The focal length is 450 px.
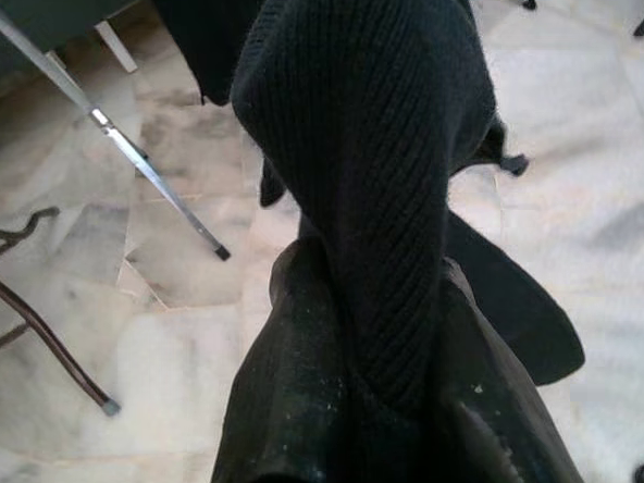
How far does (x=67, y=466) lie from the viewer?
818mm

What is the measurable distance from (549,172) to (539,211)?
0.334ft

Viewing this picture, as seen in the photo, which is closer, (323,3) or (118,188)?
(323,3)

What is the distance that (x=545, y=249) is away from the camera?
32.58 inches

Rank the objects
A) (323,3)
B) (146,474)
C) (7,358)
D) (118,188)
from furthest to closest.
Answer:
(118,188) > (7,358) > (146,474) > (323,3)

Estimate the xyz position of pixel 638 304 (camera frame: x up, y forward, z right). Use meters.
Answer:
(-0.108, 0.745, 0.544)

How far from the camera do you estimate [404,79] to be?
0.187 feet

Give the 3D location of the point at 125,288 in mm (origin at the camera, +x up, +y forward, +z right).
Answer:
(-106, 987, -439)

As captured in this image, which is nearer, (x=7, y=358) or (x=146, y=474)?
(x=146, y=474)

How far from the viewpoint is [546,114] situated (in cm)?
98.1

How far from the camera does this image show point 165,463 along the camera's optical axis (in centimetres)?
78.1

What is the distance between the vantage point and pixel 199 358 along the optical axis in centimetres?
86.4

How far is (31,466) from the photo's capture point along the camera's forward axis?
834 mm

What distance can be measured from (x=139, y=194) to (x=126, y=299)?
0.302m

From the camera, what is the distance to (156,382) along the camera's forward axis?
0.859 m

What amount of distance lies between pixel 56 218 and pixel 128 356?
49.9 cm

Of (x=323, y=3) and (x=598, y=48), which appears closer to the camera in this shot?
(x=323, y=3)

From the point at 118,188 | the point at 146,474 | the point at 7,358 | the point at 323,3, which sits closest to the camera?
the point at 323,3

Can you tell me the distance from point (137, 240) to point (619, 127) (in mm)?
1108

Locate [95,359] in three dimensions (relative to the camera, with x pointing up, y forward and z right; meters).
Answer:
(-0.244, 0.910, -0.468)

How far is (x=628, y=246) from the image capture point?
2.614 ft

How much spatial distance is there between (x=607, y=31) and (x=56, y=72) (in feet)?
3.998

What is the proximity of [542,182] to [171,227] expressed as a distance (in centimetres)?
83.1
